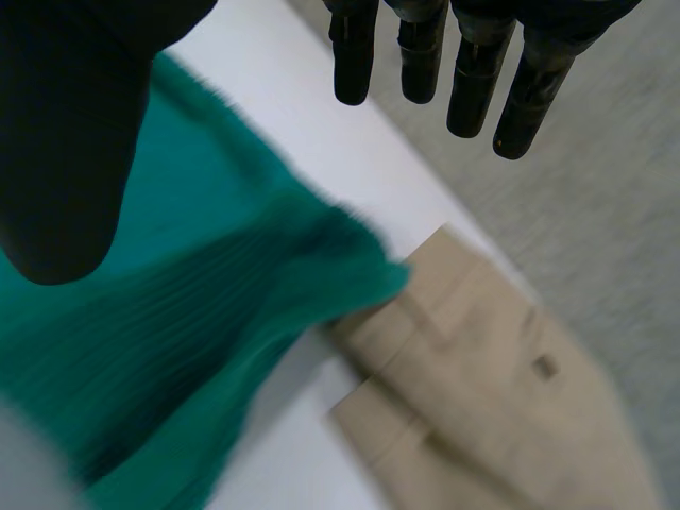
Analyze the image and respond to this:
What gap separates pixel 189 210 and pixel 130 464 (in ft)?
0.432

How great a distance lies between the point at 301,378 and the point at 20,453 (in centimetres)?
12.2

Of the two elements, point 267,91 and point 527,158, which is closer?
point 267,91

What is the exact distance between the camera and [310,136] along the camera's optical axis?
40.3 centimetres

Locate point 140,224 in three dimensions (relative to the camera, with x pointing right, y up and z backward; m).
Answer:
(-0.099, 0.014, -0.210)

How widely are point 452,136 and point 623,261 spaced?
275mm

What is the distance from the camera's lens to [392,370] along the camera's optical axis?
0.218m

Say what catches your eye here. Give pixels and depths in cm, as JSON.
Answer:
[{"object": "folded beige garment", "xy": [499, 404], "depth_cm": 22.1}]

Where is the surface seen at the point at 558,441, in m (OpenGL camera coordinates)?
(0.118, -0.101, -0.220)

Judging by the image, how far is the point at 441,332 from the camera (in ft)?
0.799

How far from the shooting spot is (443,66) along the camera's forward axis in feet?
1.836

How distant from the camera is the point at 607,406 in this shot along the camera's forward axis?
0.969 ft

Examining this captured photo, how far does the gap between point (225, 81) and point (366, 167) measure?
0.166m

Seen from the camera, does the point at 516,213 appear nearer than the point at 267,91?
No

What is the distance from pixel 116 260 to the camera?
0.191 m

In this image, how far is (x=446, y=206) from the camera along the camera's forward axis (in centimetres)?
56.2

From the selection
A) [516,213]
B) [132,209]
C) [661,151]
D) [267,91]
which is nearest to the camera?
[132,209]

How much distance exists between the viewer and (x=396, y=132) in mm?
609
